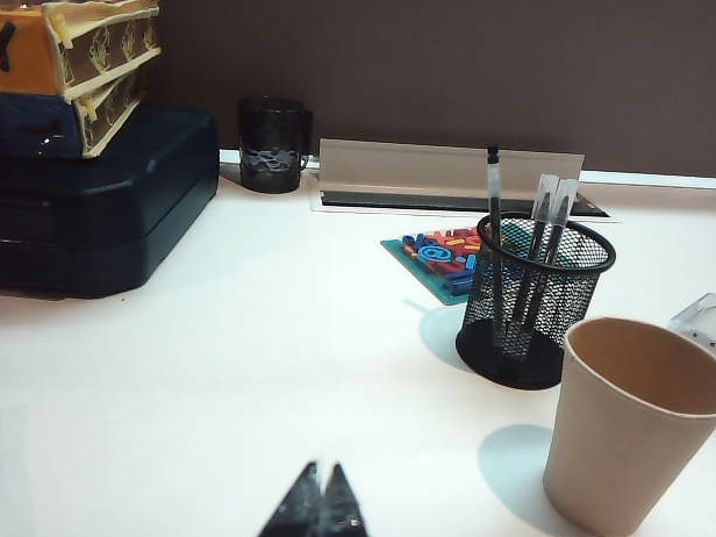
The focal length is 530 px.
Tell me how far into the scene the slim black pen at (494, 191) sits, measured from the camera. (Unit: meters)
0.362 metres
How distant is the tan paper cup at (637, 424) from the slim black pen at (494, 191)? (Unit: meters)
0.186 metres
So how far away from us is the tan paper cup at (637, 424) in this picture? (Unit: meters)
0.223 metres
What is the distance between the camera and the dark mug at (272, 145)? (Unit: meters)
0.623 metres
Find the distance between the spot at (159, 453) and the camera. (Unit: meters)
0.290 metres
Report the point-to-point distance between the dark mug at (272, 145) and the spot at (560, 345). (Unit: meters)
0.410 metres
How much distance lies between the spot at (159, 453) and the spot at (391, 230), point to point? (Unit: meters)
0.353 metres
